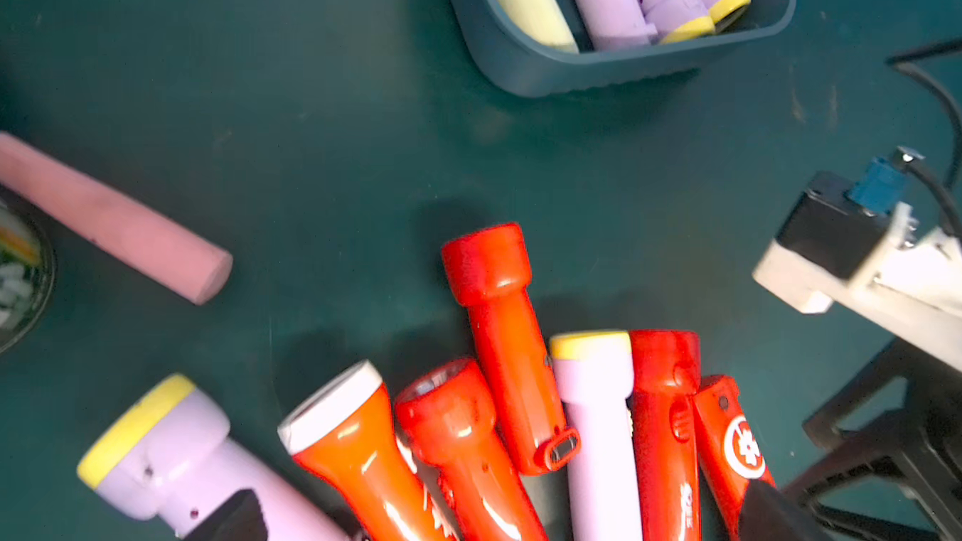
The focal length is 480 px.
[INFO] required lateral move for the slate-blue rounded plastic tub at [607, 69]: right
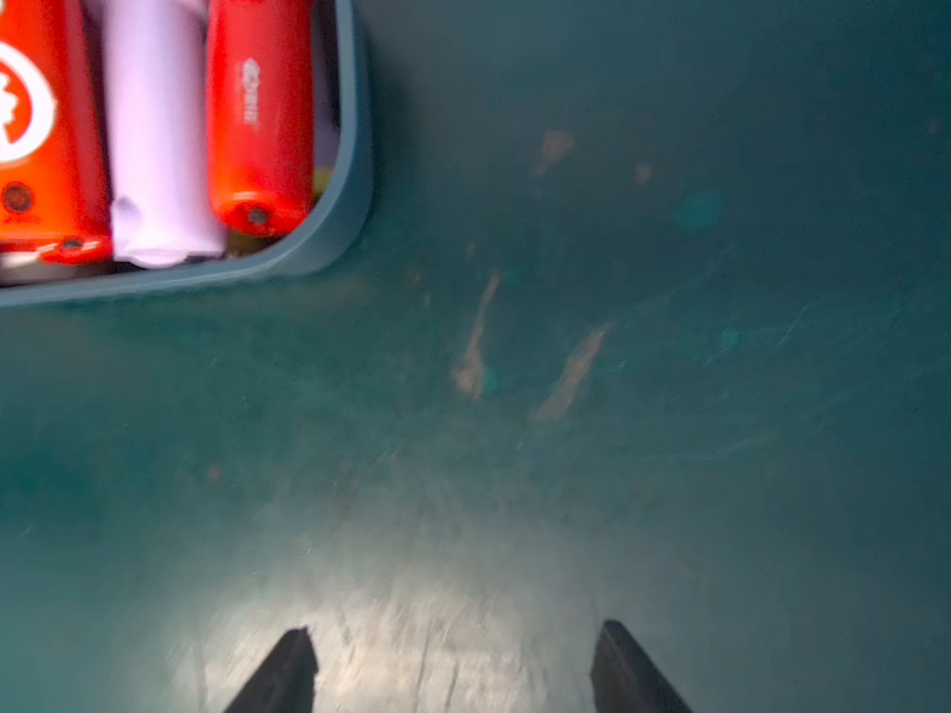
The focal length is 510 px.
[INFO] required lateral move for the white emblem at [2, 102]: left
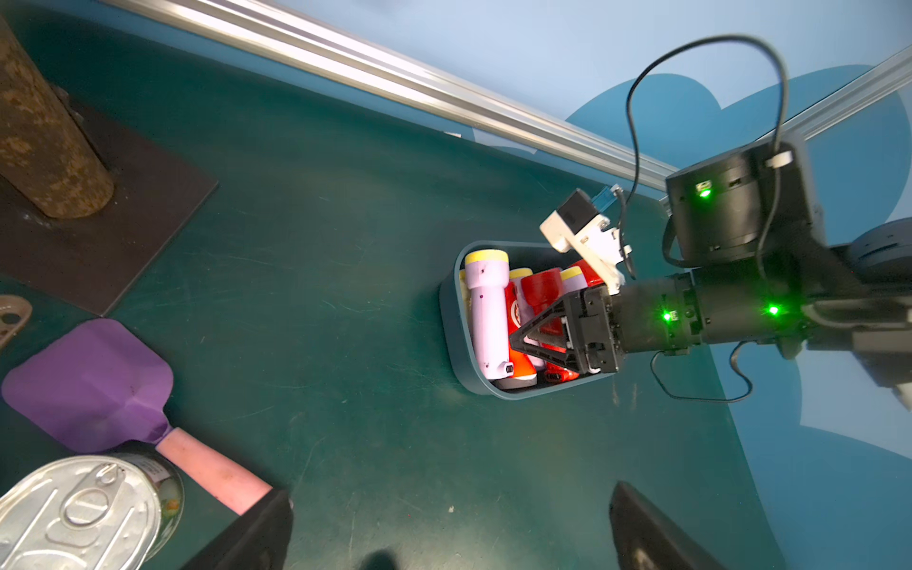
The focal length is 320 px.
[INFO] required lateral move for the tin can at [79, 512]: left
